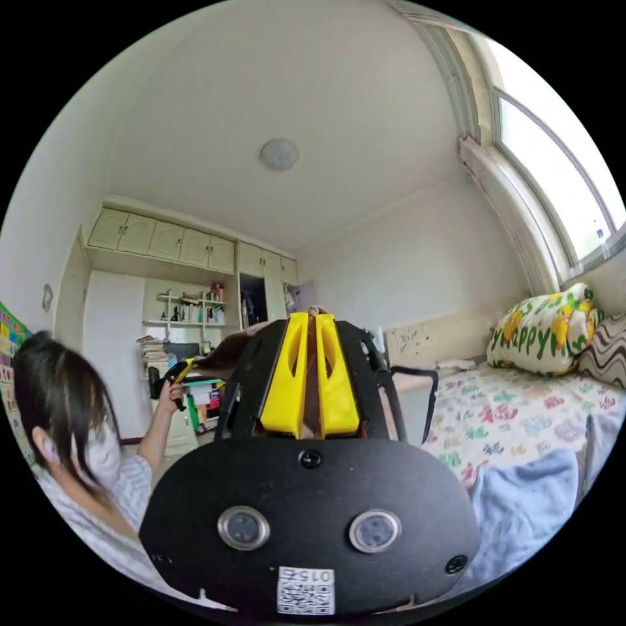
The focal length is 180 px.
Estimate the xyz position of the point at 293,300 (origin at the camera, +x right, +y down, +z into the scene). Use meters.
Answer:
(-0.400, -0.285, 3.274)

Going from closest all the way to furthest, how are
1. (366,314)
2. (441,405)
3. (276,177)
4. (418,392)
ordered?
1. (441,405)
2. (418,392)
3. (276,177)
4. (366,314)

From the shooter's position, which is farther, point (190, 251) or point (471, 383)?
point (190, 251)

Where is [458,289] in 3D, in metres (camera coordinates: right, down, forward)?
(1.670, -0.322, 1.749)

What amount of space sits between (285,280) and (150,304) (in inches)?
85.66

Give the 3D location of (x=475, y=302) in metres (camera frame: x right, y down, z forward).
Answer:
(1.805, -0.158, 1.614)

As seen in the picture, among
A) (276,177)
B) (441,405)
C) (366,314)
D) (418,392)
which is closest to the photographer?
(441,405)

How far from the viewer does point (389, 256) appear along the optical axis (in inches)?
92.98

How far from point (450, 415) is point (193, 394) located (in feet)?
8.123

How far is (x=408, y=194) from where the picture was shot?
207.9cm

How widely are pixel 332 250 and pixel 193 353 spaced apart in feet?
8.680

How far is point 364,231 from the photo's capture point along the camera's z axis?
2639 mm

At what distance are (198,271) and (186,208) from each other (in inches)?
34.69

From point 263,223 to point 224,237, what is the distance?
24.89 inches

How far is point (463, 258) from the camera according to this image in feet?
5.612

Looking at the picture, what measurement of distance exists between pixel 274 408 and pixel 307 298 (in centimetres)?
321.1

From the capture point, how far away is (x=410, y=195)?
209.8 cm

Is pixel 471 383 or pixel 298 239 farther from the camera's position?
pixel 298 239

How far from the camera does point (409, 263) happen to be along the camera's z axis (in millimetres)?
2173

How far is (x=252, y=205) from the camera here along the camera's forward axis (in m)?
2.105

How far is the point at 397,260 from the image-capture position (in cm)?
228.4

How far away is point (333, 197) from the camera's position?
2.167m

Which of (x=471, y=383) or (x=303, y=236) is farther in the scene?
(x=303, y=236)
